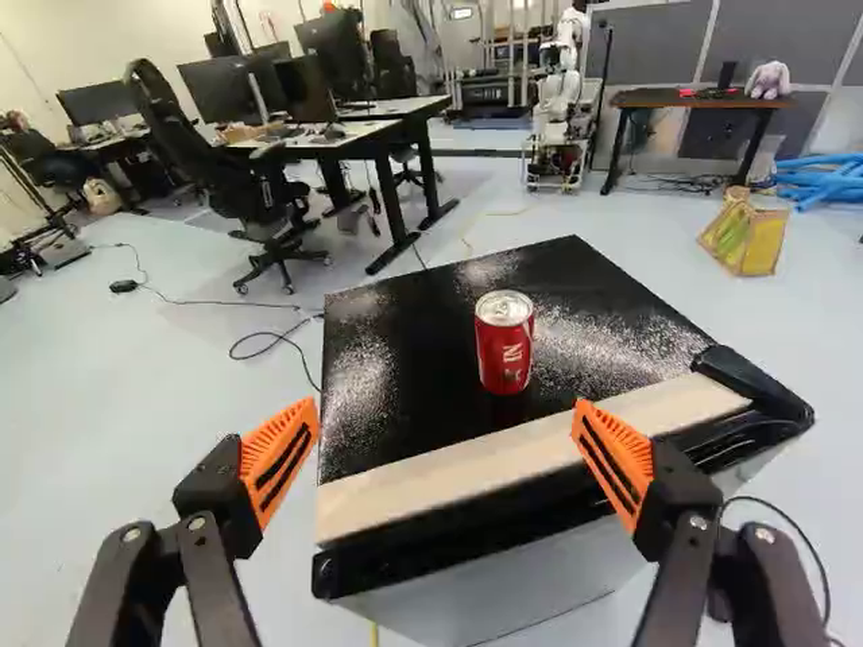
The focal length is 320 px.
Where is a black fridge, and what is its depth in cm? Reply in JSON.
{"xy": [391, 418], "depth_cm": 35.8}
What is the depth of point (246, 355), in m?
1.678
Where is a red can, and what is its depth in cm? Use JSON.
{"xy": [504, 344], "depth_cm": 30.8}
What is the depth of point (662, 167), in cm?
280.1
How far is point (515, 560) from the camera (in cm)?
30.3
